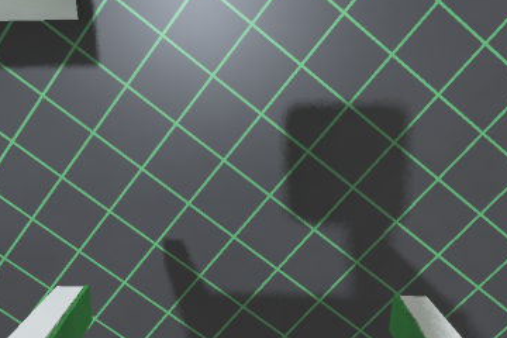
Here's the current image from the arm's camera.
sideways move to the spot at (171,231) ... 3.3 cm to the left.
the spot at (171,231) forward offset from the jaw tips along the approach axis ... 7.3 cm.
